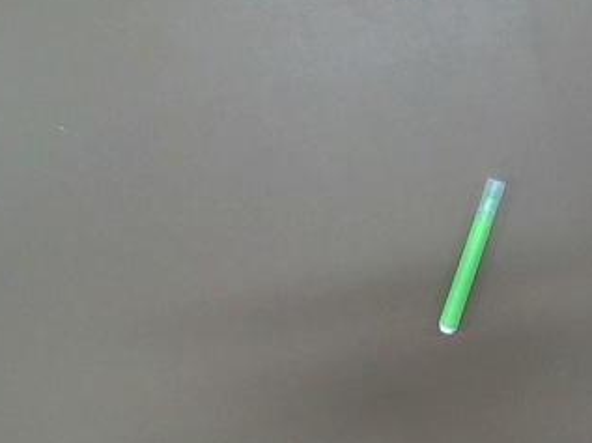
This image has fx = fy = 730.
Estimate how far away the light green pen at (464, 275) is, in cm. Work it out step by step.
Real size ≈ 13.2 cm
Opposite edges: (445, 333), (497, 179)
Apparent size = √((497 − 445)² + (333 − 179)²) = 163 px
Depth = focal length × real size / apparent size = 730 × 13.2 / 163 = 59.1 cm
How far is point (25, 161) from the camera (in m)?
0.59
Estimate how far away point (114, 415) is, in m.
0.62
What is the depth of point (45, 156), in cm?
59.2
